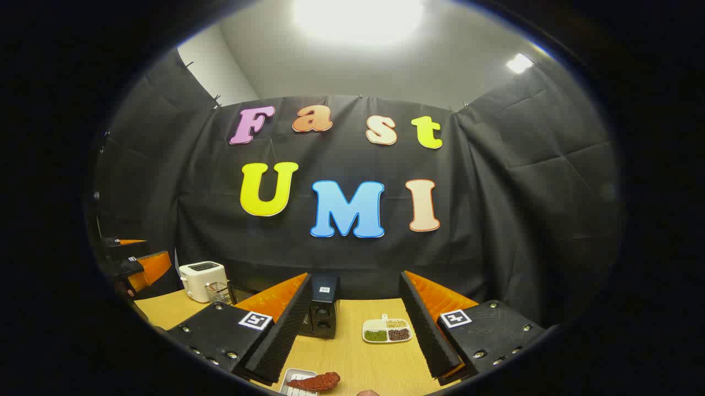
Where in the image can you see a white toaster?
(202,279)

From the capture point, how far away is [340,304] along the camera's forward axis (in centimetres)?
65.4

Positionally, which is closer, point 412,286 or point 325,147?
point 412,286

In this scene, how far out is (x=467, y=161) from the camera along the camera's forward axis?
90.0 centimetres

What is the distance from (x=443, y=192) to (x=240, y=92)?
255.8cm

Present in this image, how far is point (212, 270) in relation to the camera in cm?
49.6

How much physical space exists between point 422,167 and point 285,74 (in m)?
2.112

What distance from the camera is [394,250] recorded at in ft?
2.601

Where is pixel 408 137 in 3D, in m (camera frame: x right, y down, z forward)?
(0.307, -0.423, 0.939)

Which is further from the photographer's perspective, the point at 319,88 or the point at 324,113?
the point at 319,88

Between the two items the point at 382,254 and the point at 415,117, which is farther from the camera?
the point at 415,117

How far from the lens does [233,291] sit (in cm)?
35.5

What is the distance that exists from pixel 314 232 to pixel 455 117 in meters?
1.303

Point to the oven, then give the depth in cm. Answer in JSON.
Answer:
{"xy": [321, 308], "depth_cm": 38.4}

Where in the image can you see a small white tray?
(292, 376)

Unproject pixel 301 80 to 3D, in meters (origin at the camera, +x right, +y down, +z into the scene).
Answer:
(-0.684, -1.732, 1.666)

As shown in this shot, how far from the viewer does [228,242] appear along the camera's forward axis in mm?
740

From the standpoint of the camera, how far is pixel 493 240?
0.661 metres

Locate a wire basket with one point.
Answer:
(218, 292)

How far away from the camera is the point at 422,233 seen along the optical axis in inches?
31.97

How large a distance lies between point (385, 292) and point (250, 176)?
3.166 ft
